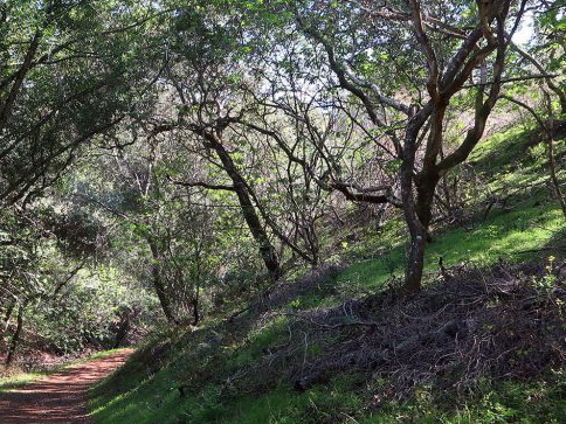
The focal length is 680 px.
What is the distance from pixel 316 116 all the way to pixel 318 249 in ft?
13.1

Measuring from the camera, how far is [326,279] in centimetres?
1376

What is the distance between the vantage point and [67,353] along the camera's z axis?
114 feet

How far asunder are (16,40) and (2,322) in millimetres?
13923

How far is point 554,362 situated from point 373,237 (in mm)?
10716

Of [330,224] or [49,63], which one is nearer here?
[49,63]

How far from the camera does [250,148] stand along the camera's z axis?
694 inches

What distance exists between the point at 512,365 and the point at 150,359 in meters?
14.5

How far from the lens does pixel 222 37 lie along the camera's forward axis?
14992mm

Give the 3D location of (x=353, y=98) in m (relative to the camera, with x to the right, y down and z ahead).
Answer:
(1.50, -2.52, 15.82)

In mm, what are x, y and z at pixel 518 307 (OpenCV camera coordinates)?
(2258, 952, 7104)

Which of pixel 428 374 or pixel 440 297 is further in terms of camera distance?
pixel 440 297

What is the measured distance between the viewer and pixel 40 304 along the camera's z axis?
24.1m

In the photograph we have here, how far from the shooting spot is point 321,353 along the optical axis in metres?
9.04

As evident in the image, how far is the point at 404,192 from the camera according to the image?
9.43 meters

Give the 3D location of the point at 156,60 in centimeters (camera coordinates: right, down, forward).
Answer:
(-304, -362, 1611)

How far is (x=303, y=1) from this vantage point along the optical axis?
37.8 feet

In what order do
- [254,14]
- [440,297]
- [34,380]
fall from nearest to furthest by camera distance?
[440,297], [254,14], [34,380]

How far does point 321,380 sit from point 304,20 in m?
6.44

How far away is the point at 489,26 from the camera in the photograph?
868 cm

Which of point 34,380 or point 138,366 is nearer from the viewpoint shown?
point 138,366

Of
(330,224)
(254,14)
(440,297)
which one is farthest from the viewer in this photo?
(330,224)

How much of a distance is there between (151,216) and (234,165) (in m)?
2.69
